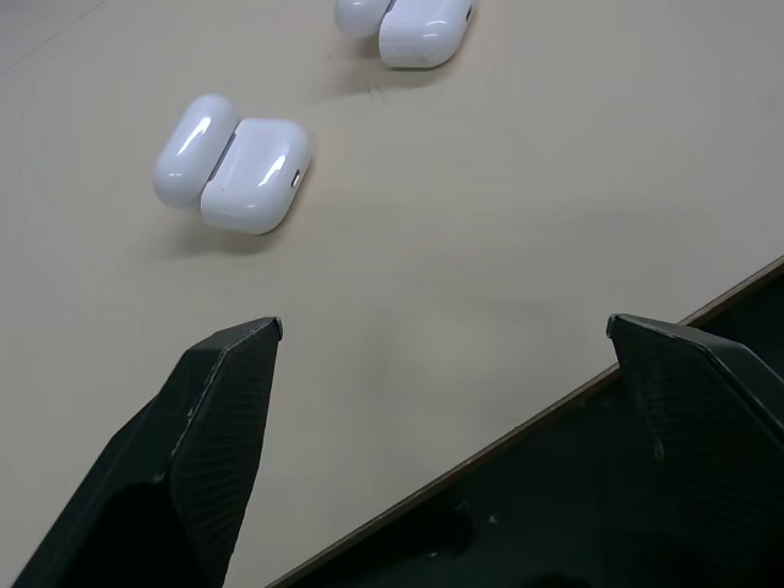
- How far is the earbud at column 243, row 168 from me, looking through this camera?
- That's 7.2in.
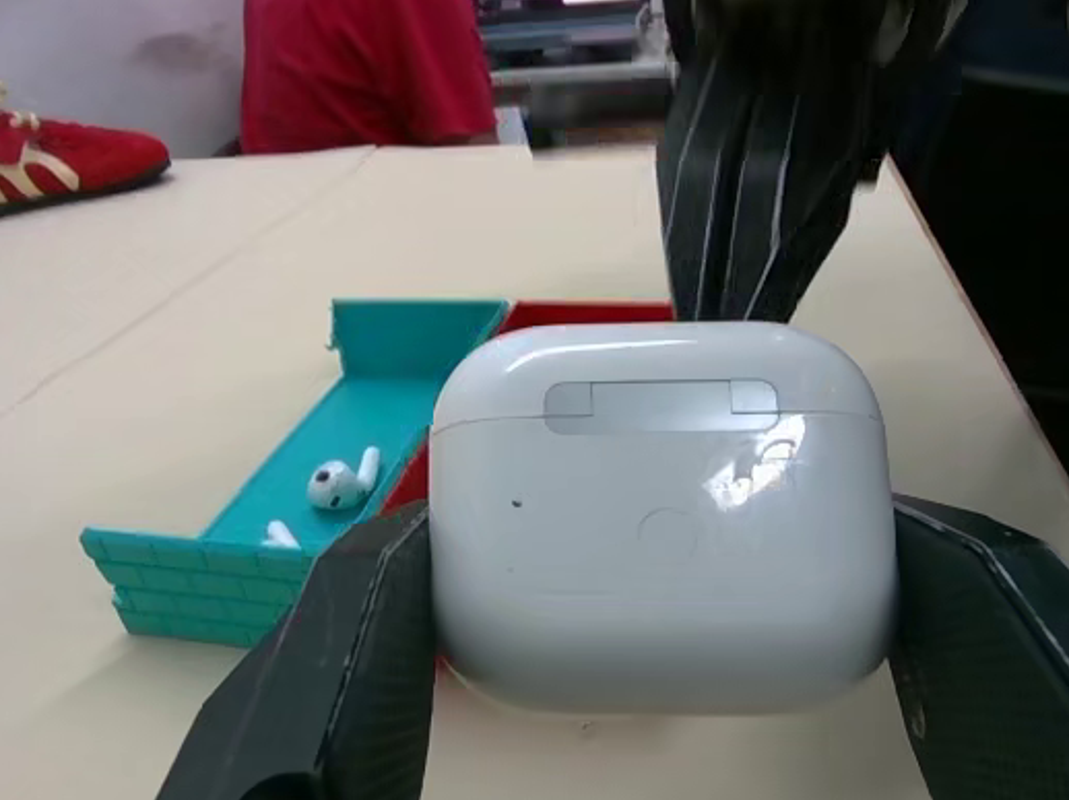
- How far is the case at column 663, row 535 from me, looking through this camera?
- That's 3.3in.
